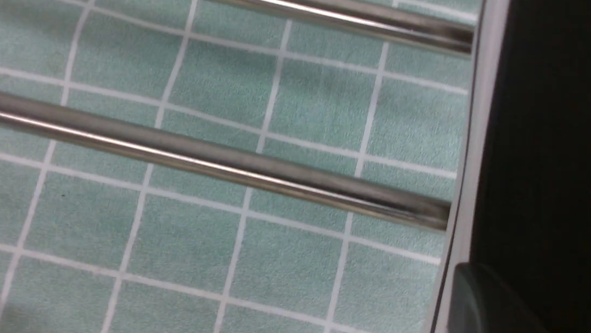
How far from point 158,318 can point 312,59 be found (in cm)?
14.0

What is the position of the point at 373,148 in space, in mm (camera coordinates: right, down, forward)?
(37, -9, 232)

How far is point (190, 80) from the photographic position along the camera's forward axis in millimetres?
239

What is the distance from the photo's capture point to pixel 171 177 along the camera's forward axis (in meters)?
0.230

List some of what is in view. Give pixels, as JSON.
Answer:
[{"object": "black canvas", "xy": [549, 115]}]

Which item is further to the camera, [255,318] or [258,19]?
[258,19]

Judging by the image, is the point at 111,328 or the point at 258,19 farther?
the point at 258,19

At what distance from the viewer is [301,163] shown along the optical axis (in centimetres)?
23.2

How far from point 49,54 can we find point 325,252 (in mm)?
164

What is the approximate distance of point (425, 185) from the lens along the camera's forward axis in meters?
0.228

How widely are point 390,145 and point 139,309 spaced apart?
0.137m

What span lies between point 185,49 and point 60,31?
0.062 meters

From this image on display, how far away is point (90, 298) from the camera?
220 millimetres

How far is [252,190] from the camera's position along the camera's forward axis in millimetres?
228

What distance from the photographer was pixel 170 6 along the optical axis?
0.246 meters

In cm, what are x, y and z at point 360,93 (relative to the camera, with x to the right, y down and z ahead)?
(3.1, -3.5, 23.7)

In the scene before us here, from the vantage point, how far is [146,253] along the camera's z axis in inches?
8.79
